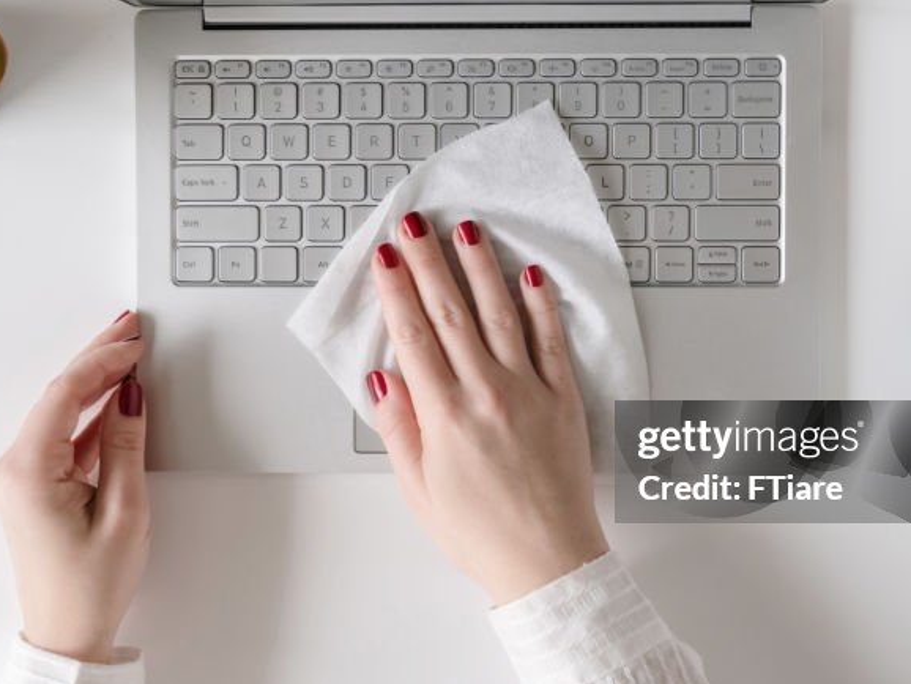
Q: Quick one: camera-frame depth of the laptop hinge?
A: 49.1 cm
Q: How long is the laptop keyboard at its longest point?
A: 27.3 cm
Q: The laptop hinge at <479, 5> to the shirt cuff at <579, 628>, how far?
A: 27.5 cm
